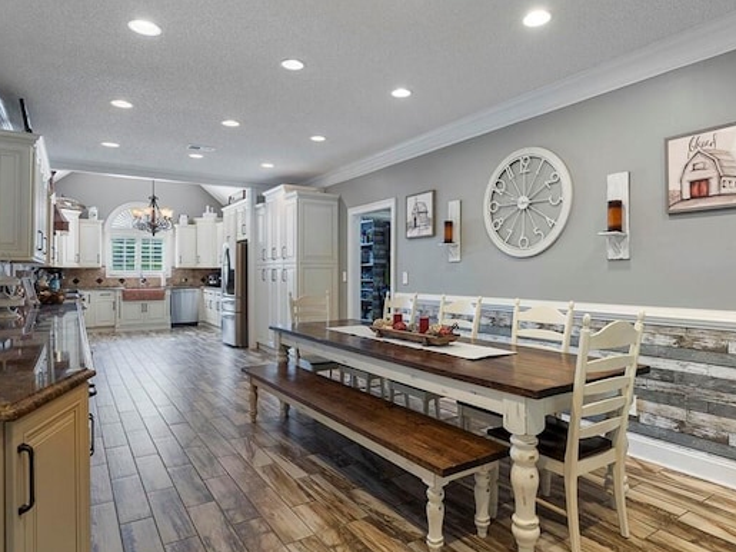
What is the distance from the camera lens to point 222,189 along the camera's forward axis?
10678 millimetres

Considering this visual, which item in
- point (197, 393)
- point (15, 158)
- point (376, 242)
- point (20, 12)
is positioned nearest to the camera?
point (20, 12)

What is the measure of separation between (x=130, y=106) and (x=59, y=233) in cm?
656

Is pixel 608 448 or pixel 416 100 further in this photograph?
pixel 416 100

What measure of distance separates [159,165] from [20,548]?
5600 millimetres

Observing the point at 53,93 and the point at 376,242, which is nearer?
the point at 53,93

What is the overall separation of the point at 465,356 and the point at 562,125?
2.08 meters

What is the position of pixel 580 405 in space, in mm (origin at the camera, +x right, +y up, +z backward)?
(877, -530, -1911)

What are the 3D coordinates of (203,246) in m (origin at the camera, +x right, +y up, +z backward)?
(-3.70, 0.67, -10.77)

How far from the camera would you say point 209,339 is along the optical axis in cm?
850

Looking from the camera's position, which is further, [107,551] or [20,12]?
[20,12]

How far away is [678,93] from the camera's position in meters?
2.85

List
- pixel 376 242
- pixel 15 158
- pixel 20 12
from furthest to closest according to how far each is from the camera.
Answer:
pixel 376 242, pixel 15 158, pixel 20 12

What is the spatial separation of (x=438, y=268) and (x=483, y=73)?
1.99 m

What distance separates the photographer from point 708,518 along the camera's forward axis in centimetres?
228

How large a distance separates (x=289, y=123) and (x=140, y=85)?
1.31 m

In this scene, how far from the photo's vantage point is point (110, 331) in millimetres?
9690

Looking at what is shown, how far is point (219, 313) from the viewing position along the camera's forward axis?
981 centimetres

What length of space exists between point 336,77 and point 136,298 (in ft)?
26.6

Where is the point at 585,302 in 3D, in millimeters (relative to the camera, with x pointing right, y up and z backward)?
(1579, -190, -3369)

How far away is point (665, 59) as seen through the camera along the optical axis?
2865 millimetres

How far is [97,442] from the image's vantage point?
11.4 feet

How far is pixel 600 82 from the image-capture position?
3221 millimetres
